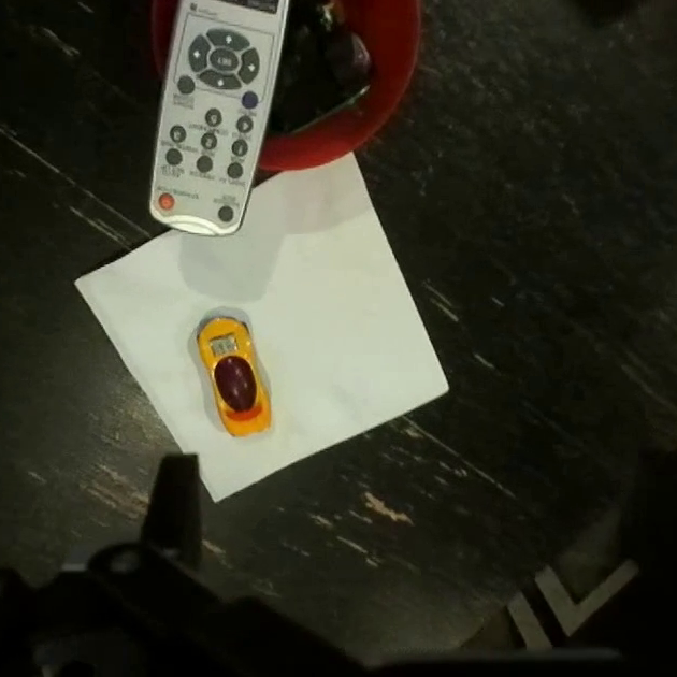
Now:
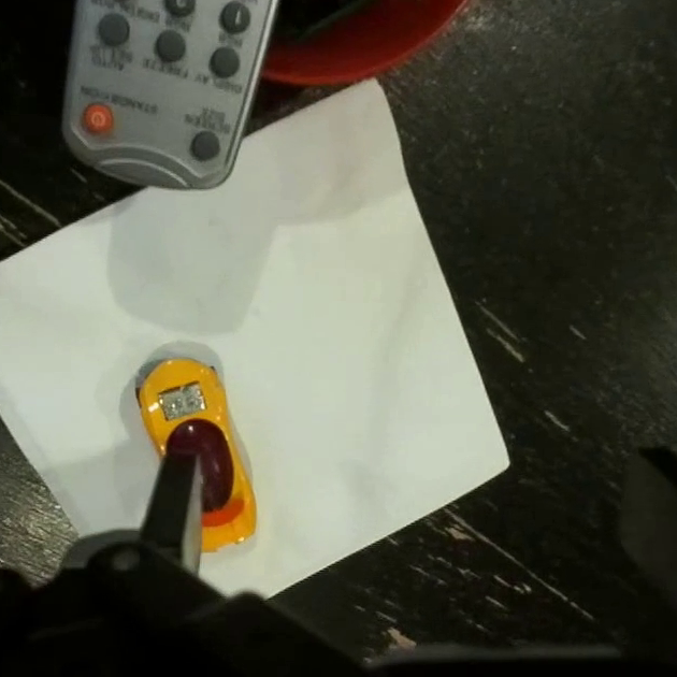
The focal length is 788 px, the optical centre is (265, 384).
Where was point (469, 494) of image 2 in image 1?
[420, 407]
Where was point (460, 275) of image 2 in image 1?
[410, 264]
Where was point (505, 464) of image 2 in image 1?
[446, 389]
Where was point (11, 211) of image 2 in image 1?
[122, 229]
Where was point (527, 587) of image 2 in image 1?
[463, 471]
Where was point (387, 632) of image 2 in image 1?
[363, 494]
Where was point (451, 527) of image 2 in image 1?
[408, 428]
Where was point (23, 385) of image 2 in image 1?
[129, 331]
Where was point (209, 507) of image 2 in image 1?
[240, 409]
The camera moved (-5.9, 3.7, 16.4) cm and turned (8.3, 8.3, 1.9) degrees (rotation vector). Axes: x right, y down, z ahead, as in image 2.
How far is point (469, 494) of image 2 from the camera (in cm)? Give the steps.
In image 1: (420, 407)
Lens distortion: small
Without the rotation = (420, 407) rotated by (-8.3, -8.3, -1.9) degrees = (308, 518)
Shift in x = 308 − 469 = -161 px
Pixels from centre = 308 − 265 = 43 px
Depth = (focal length × move right − pixels from centre × move ahead) ÷ shift = (788 × (-5.9) − 43 × 16.4) ÷ (-161) = (-4649.2 − 705.2) ÷ (-161) = -5354.4 ÷ (-161) = 33.3 cm
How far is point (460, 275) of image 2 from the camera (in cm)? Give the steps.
In image 1: (410, 264)
Lens distortion: small
Without the rotation = (410, 264) rotated by (-8.3, -8.3, -1.9) degrees = (291, 377)
Shift in x = 291 − 460 = -169 px
Pixels from centre = 291 − 265 = 26 px
Depth = (focal length × move right − pixels from centre × move ahead) ÷ shift = (788 × (-5.9) − 26 × 16.4) ÷ (-169) = (-4649.2 − 426.4) ÷ (-169) = -5075.6 ÷ (-169) = 30.0 cm
